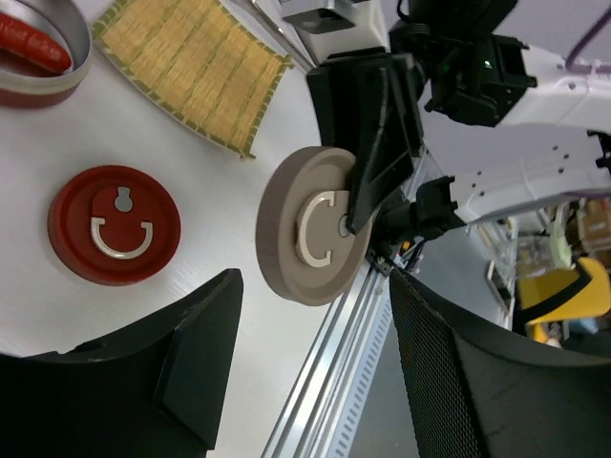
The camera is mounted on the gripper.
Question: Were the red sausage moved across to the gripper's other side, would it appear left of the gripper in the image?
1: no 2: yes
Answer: 1

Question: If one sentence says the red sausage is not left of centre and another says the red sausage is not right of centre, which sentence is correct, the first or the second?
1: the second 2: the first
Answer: 1

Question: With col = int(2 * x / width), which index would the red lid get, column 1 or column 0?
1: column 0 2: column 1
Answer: 1

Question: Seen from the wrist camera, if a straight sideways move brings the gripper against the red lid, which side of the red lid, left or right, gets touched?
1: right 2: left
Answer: 1

